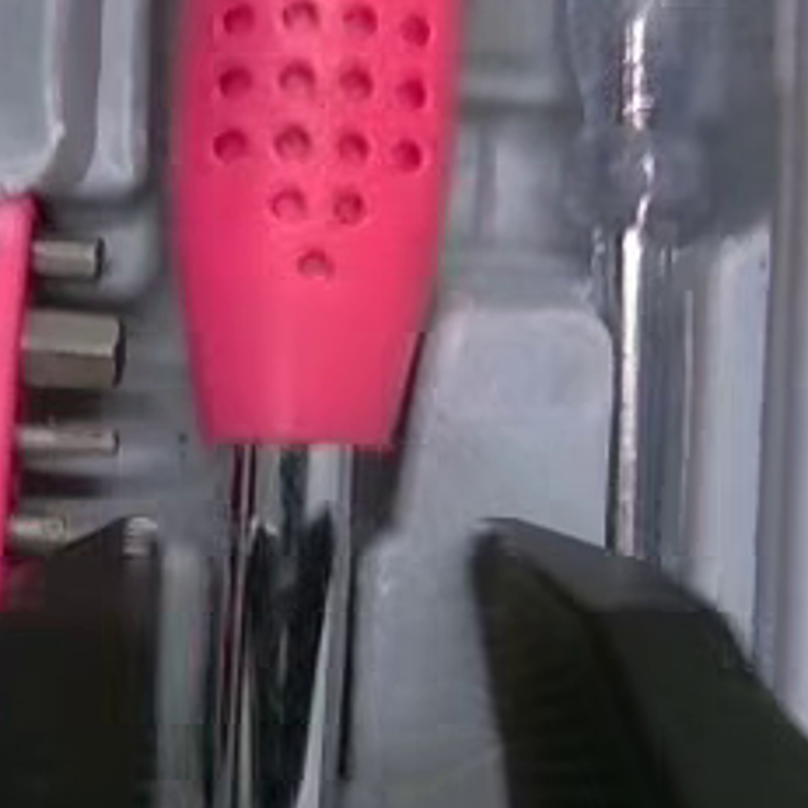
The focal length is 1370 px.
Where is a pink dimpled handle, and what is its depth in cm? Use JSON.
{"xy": [320, 61], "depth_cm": 10.0}
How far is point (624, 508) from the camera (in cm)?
10.9
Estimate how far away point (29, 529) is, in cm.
11.0
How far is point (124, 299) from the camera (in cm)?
11.5
